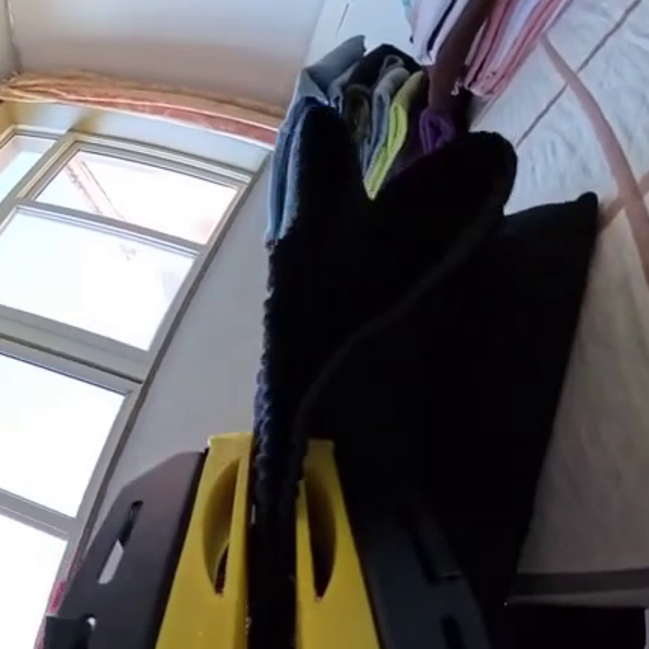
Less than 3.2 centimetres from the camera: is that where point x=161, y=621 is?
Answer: no
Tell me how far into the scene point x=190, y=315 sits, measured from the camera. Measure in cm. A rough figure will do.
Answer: 166 centimetres
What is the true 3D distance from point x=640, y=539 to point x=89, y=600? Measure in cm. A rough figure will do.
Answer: 23 centimetres
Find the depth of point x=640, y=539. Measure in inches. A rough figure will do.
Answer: 6 inches
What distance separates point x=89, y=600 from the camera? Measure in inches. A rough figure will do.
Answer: 2 inches
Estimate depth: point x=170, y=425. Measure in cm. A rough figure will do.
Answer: 140 centimetres
